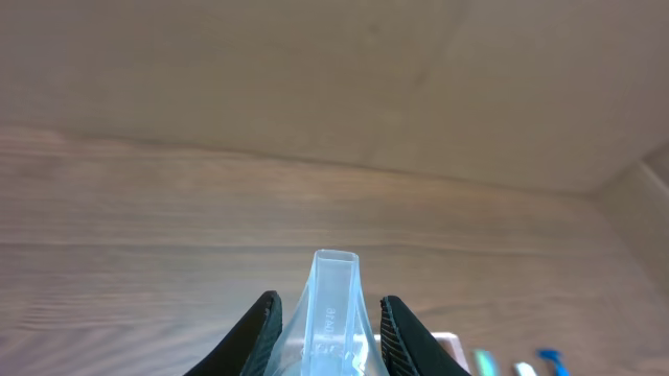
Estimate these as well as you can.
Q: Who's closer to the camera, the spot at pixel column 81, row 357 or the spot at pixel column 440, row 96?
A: the spot at pixel column 81, row 357
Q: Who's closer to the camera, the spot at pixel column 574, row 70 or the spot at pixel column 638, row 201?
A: the spot at pixel column 574, row 70
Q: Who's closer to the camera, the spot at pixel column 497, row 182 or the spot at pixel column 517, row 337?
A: the spot at pixel column 517, row 337
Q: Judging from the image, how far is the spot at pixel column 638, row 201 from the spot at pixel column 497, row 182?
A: 35.7 centimetres
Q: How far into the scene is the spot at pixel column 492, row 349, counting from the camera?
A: 47.9 centimetres
